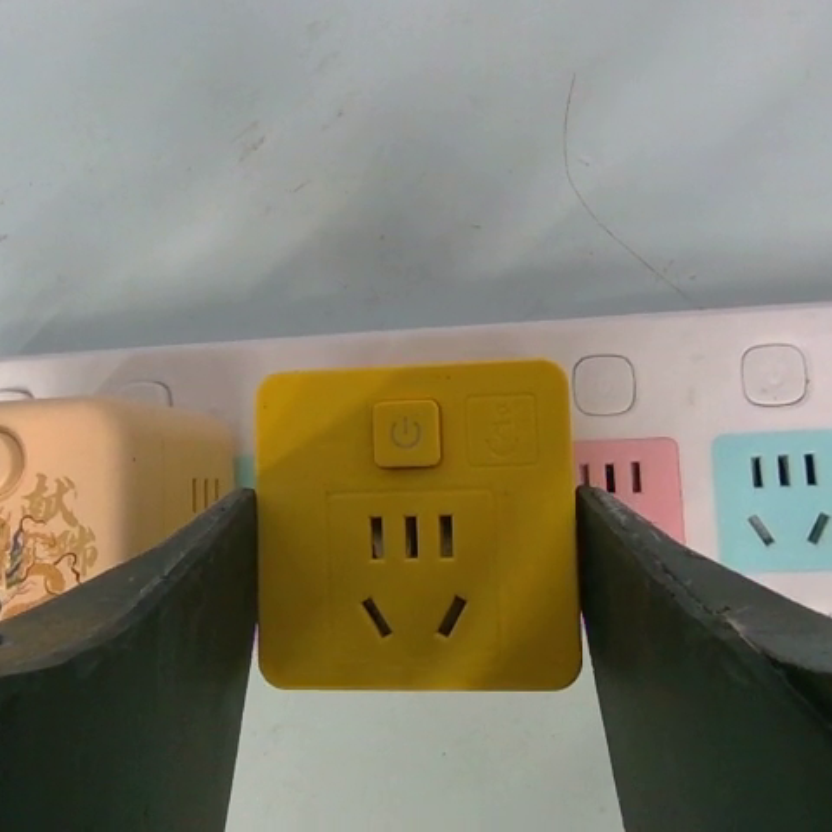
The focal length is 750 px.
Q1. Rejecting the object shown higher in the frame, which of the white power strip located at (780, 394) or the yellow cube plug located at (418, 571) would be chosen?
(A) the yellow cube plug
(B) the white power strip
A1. (A) the yellow cube plug

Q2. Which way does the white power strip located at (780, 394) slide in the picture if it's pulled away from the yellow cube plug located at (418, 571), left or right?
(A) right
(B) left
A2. (A) right

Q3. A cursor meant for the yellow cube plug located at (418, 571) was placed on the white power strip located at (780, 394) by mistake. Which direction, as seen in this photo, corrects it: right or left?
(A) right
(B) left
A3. (B) left

